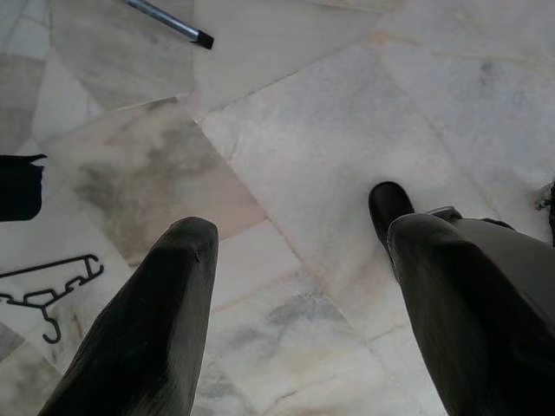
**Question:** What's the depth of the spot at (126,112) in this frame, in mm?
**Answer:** 678mm.

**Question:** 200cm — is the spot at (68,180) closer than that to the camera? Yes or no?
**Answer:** Yes.

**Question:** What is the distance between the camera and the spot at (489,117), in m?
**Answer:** 0.576m.

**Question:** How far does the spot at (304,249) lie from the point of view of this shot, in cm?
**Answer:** 64.8cm.

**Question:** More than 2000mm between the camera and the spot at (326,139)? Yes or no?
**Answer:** No.

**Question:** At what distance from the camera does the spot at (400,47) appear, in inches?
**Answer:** 23.1in.

